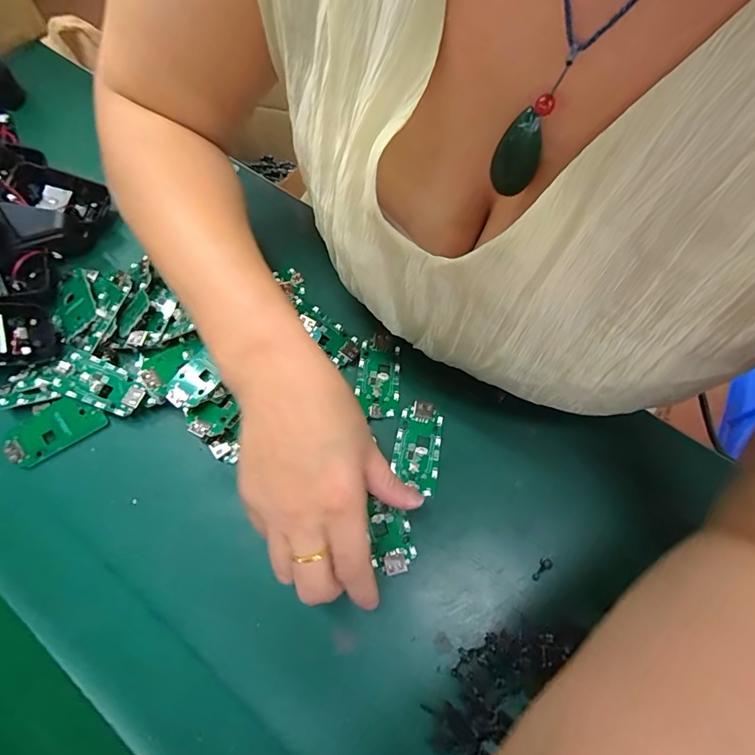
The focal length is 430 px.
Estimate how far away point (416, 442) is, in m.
0.29
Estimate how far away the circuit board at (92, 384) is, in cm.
30.2
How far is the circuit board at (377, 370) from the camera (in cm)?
30.8
